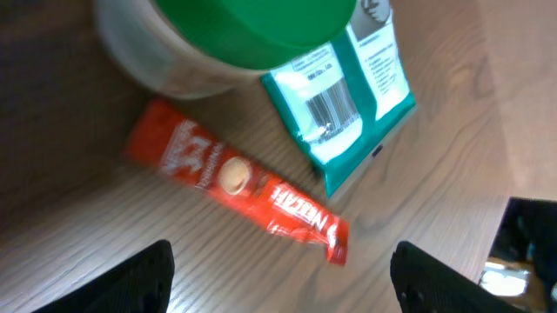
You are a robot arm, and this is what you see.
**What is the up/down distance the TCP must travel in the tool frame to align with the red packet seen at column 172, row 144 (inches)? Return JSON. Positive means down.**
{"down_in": -0.8}

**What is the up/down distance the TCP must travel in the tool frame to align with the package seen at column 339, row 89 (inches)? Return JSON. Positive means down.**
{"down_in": -1.1}

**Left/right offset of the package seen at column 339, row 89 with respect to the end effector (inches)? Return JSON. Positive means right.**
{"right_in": 1.6}

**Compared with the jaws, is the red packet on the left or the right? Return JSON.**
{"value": "left"}

